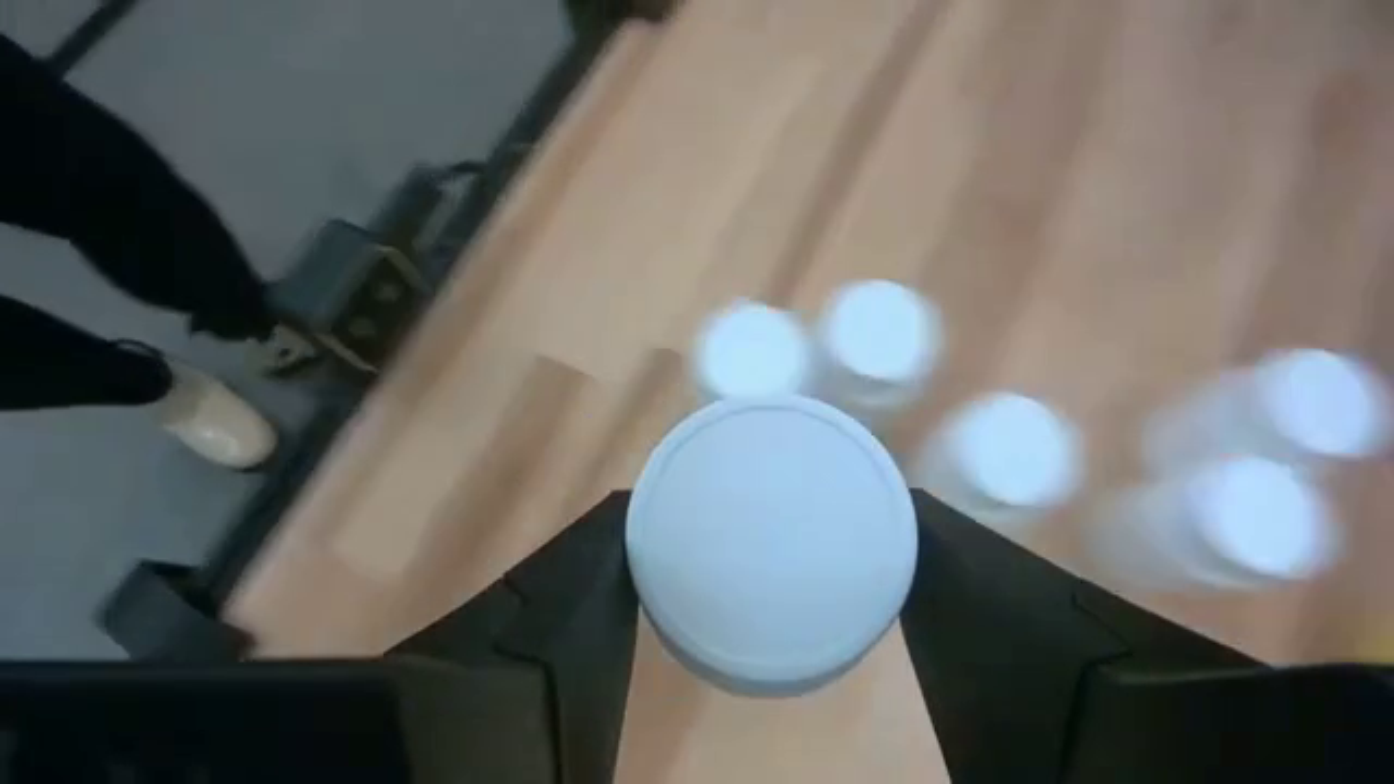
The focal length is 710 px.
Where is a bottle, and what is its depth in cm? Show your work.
Location: (878, 329)
Opposite edges: (818, 322), (929, 378)
Span in pixels = sqrt((929 - 818)^2 + (378 - 322)^2) = 124 px
Physical span ≈ 4.1 cm
Depth = focal length * physical span / span in pixels = 710 * 4.1 / 124 = 23.5 cm
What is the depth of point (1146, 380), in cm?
29.5
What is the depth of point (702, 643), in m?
0.082
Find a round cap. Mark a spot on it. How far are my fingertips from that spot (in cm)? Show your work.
Where the fingertips would meet: at (772, 516), depth ≈ 10.9 cm
Round cap: at (772, 510), depth ≈ 8.6 cm
Ahead = object depth - fingertip depth = 8.6 - 10.9 = -2.3 cm
Right of the fingertips ≈ -0.2 cm
Down from the fingertips ≈ -0.5 cm
Total distance = sqrt(ahead^2 + right^2 + down^2) = sqrt((-2.3)^2 + (-0.2)^2 + (-0.5)^2) = 2.4 cm
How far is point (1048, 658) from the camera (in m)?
0.064
